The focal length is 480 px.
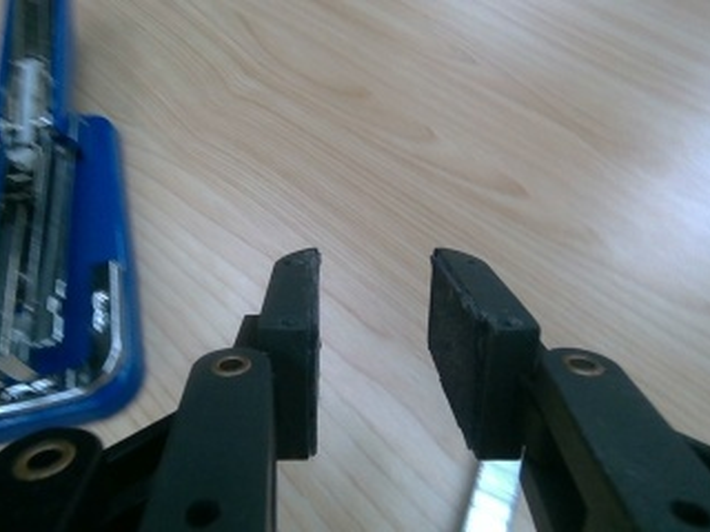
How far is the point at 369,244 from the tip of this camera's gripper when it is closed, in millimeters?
85

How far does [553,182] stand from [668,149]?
6.6 centimetres

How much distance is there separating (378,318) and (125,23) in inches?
8.73

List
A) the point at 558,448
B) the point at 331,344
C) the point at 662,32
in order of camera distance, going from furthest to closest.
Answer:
1. the point at 662,32
2. the point at 331,344
3. the point at 558,448

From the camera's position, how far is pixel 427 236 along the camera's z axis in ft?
0.656

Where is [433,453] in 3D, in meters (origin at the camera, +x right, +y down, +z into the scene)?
(0.025, 0.060, 0.156)

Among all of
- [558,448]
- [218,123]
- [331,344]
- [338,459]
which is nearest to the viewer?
[558,448]

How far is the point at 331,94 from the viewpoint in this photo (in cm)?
24.1

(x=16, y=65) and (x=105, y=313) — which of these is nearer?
(x=105, y=313)

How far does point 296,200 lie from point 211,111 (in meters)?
0.069

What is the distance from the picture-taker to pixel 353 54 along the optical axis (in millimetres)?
259

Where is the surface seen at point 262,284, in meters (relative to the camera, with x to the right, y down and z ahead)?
(-0.035, 0.007, 0.183)

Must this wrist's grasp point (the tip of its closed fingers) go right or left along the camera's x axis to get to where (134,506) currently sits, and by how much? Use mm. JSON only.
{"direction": "left", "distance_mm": 32}

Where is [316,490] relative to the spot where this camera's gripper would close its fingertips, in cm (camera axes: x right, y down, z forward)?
(-1.7, 6.3, 3.5)

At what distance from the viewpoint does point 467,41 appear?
271 mm

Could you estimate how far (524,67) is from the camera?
0.857 ft

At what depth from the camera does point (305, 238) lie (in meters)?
0.196

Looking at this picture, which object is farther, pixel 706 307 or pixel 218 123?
pixel 218 123

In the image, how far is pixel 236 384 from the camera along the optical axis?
0.067 metres

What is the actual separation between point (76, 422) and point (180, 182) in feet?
0.340

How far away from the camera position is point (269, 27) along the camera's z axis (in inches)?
10.50

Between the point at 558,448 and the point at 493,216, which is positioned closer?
the point at 558,448

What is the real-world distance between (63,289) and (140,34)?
0.561 ft

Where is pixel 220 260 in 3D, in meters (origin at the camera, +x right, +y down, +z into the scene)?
(-0.053, -0.002, 0.187)

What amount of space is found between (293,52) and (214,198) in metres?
0.105

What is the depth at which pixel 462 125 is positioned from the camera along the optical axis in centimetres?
23.5

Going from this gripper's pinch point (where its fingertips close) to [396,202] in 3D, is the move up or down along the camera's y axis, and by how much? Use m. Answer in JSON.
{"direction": "up", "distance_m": 0.034}
